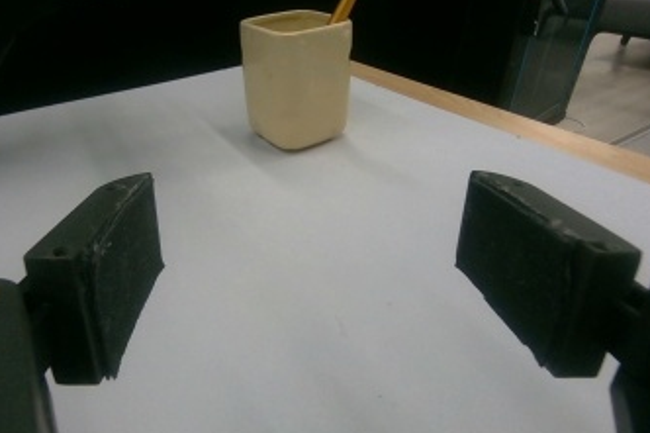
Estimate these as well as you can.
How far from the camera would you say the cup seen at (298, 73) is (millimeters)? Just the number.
363
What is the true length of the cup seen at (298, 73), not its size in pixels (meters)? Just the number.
0.140
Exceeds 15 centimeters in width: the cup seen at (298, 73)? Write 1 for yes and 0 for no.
0
